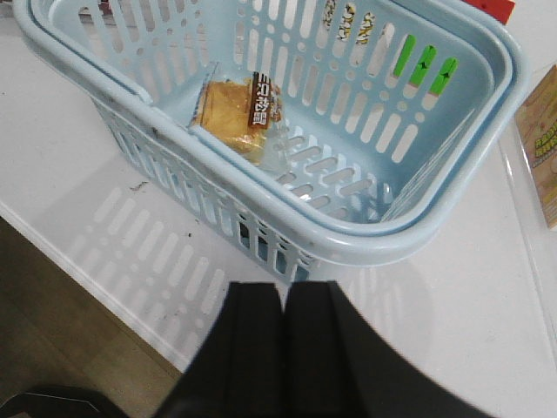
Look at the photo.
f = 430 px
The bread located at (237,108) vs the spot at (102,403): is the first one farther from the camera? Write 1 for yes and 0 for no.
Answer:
0
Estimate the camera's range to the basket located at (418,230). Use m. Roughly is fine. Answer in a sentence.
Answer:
The basket located at (418,230) sits 0.22 m from the camera.
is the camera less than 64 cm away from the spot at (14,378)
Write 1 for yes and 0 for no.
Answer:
0
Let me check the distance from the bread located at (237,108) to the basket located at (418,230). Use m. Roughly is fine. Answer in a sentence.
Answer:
From the bread located at (237,108) to the basket located at (418,230) it is 0.25 m.
